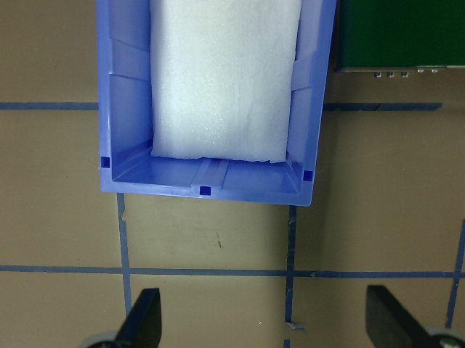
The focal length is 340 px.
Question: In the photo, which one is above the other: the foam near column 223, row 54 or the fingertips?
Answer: the foam near column 223, row 54

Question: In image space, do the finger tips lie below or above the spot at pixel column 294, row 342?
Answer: above

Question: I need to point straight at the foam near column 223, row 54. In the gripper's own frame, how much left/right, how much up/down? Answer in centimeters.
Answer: 2.7 centimeters to the left and 16.9 centimeters up

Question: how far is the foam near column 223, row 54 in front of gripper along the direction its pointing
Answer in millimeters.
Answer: 241 millimeters

